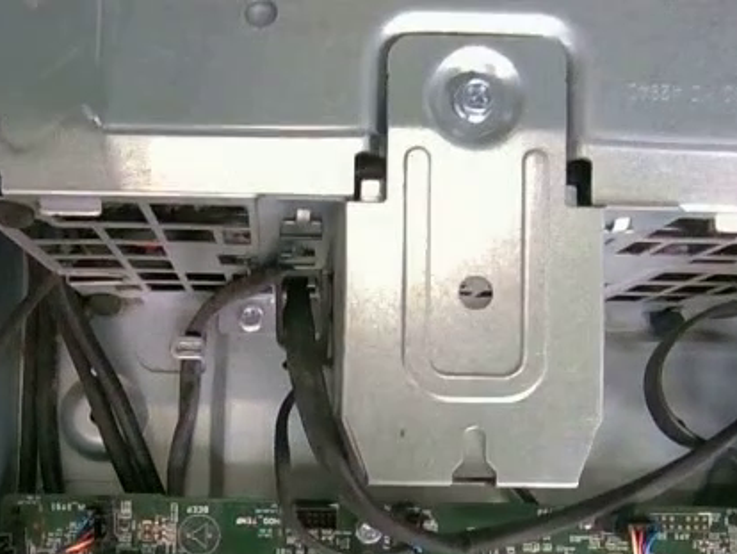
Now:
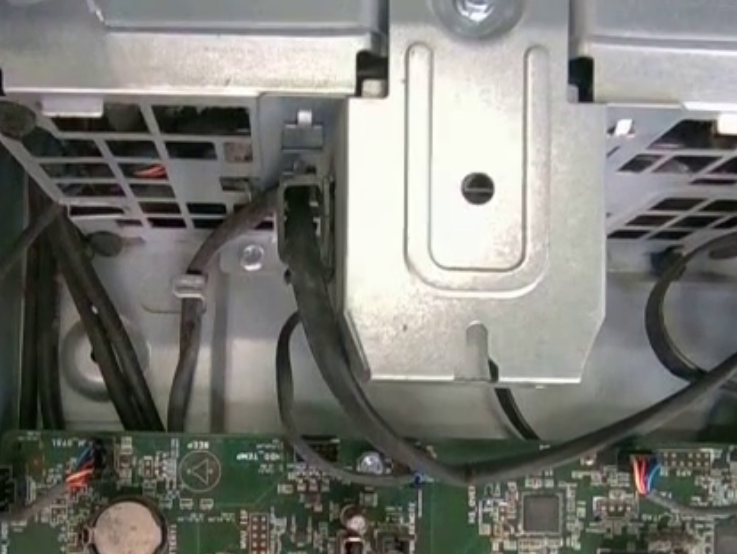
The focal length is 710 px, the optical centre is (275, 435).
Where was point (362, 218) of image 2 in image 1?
[360, 323]
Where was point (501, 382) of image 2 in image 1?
[498, 485]
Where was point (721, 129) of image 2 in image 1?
[718, 227]
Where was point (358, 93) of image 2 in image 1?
[357, 196]
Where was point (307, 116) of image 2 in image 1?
[305, 214]
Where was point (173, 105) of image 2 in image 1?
[171, 204]
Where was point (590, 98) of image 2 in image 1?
[588, 202]
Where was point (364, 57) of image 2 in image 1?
[362, 158]
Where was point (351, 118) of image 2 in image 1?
[349, 221]
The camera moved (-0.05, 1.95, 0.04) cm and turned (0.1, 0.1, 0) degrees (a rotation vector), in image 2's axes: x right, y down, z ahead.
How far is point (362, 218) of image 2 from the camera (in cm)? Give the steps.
Match in image 1: (360, 323)
Lens distortion: small
Corrected for the turn = (360, 323) rotated by (-0.1, -0.1, 0) degrees = (359, 324)
Disparity in y = 324 − 218 = 106 px
Pixels from centre = 324 − 435 = -111 px
Depth = (focal length × move down − pixels from centre × move ahead) / disparity = (710 × 1.95 − (-111) × 0.04) / 106 = (1384.5 − (-4.44)) / 106 = 1388.94 / 106 = 13.1 cm
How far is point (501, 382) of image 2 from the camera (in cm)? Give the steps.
Match in image 1: (498, 485)
Lens distortion: small
Corrected for the turn = (498, 485) rotated by (-0.1, -0.1, 0) degrees = (497, 486)
Disparity in y = 486 − 382 = 104 px
Pixels from centre = 486 − 435 = 51 px
Depth = (focal length × move down − pixels from centre × move ahead) / disparity = (710 × 1.95 − 51 × 0.04) / 104 = (1384.5 − 2.04) / 104 = 1382.46 / 104 = 13.3 cm
